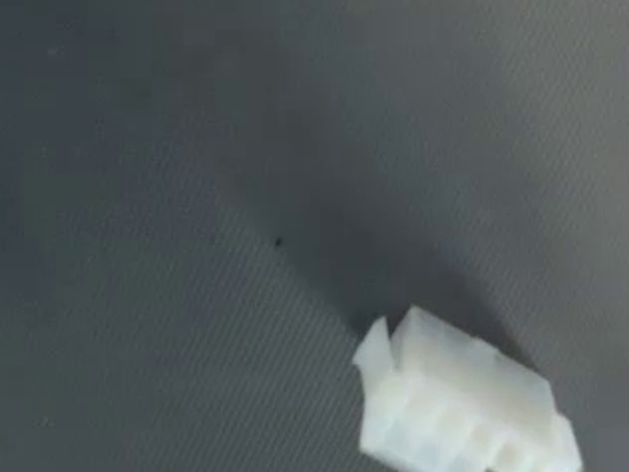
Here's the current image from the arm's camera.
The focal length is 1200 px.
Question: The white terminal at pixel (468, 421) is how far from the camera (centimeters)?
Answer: 14.3 cm

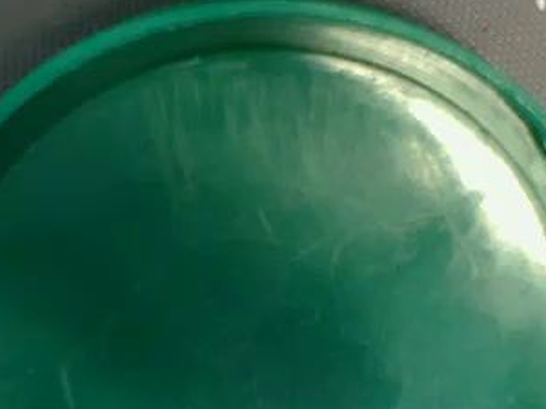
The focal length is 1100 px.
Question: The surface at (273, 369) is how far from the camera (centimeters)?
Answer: 14.1 cm

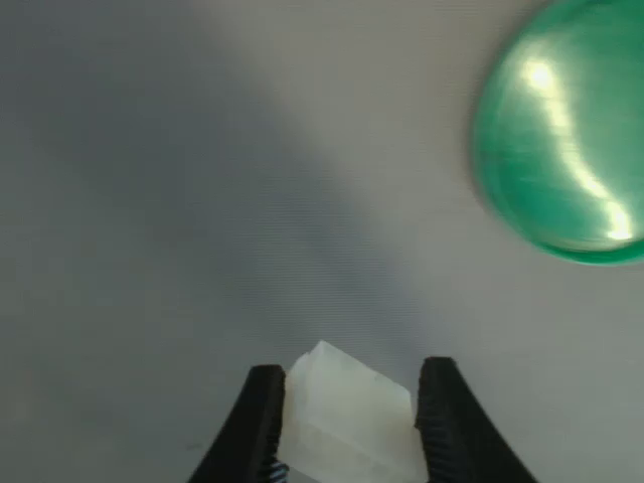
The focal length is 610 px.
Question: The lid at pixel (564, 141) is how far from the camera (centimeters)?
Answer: 18.9 cm

